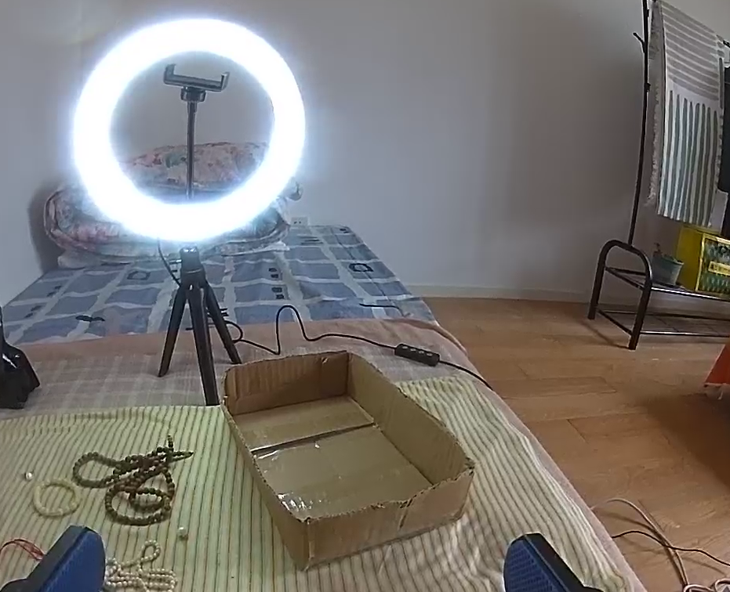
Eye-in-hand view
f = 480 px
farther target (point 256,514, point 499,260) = point 499,260
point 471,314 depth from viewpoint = 6 feet
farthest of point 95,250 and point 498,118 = point 498,118
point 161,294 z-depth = 3 feet
